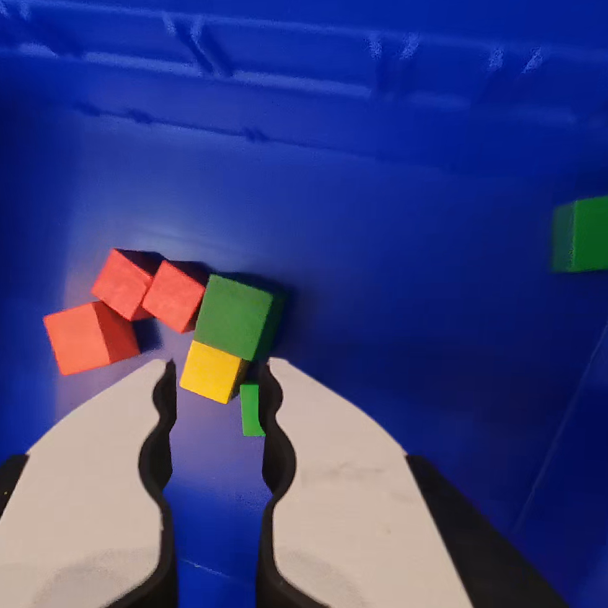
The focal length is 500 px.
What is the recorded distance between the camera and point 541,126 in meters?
0.148

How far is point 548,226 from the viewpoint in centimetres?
18.7

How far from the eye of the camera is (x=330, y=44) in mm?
126

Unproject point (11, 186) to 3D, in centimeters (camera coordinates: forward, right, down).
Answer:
(21.5, -13.0, -5.0)

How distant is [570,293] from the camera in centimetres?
18.7

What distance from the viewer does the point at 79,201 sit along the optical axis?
21.1 centimetres

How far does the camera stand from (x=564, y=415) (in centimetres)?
18.8

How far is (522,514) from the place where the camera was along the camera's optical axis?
191mm

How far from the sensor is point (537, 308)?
18.9 cm

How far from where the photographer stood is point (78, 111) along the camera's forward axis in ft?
0.683
